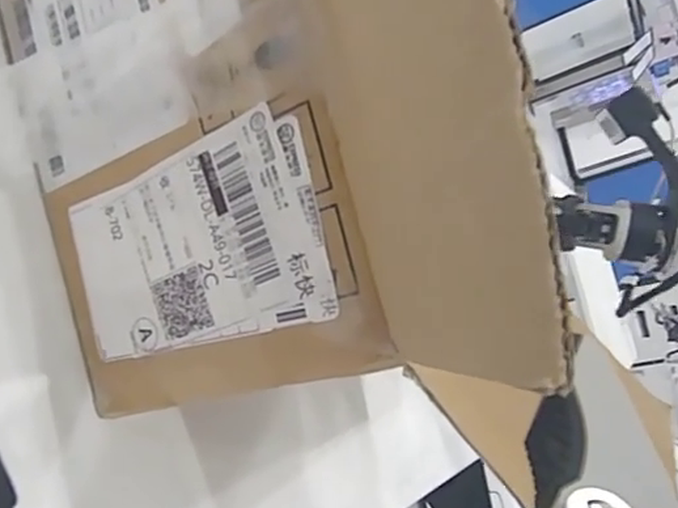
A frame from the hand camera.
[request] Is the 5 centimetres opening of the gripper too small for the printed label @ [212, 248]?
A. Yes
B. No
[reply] A.
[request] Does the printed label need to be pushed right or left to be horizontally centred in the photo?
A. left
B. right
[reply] B.
